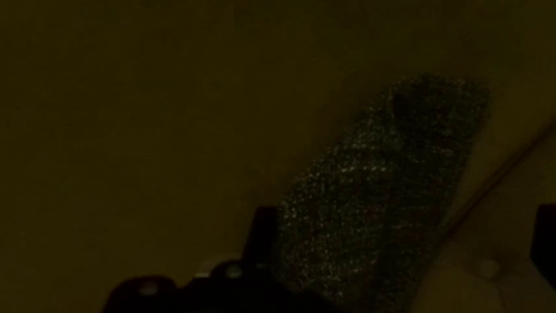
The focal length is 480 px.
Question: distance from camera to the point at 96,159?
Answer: 9.3 inches

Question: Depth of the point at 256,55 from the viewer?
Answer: 10.0 inches

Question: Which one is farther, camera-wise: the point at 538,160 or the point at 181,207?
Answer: the point at 538,160

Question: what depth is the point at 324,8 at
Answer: 10.3 inches

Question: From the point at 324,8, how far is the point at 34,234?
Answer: 7.2 inches

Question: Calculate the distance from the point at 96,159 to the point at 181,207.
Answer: 1.8 inches

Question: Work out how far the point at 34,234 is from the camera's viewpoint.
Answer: 9.1 inches

